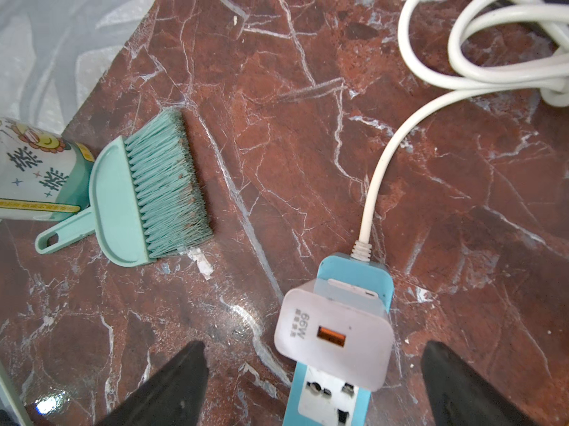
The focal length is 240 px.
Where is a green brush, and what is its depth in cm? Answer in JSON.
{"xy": [145, 215], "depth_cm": 22.0}
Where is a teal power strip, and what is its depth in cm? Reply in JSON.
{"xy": [368, 276], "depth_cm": 15.2}
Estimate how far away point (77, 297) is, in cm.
23.9
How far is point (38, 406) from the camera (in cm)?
23.7
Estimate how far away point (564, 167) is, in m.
0.161
